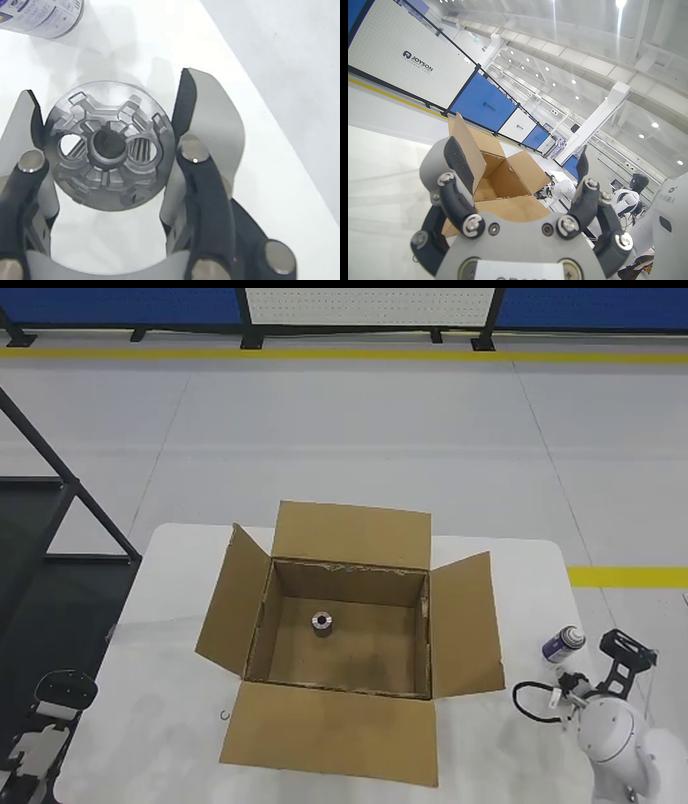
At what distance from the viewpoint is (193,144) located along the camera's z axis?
88 mm

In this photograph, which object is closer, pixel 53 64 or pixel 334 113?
pixel 53 64

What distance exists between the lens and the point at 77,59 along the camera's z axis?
0.546 ft

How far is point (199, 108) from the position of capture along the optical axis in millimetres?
96

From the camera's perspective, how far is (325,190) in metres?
0.875

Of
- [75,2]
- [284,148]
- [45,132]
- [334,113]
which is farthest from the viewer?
[334,113]

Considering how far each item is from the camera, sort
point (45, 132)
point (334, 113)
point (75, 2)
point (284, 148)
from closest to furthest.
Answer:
point (45, 132), point (75, 2), point (284, 148), point (334, 113)

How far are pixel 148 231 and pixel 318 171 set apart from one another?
773 millimetres

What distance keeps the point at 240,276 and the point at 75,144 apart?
6.3 cm

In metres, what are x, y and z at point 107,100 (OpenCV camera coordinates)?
(-0.024, -0.013, 0.102)

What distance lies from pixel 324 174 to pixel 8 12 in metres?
0.916

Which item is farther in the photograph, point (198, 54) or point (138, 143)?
point (198, 54)

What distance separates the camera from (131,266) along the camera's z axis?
211 millimetres

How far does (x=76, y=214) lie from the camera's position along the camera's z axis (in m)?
0.199

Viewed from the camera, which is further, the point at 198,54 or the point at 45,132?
the point at 198,54

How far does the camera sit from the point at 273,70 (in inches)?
29.93

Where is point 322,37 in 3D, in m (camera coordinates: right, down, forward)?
(0.395, -0.256, 0.745)

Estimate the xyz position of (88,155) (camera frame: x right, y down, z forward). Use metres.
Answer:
(-0.029, 0.007, 0.100)

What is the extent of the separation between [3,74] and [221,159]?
0.497 feet

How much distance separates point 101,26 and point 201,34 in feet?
0.205

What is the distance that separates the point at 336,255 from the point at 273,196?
5.8 centimetres

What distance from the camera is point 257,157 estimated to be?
0.626ft

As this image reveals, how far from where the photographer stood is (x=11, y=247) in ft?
0.207
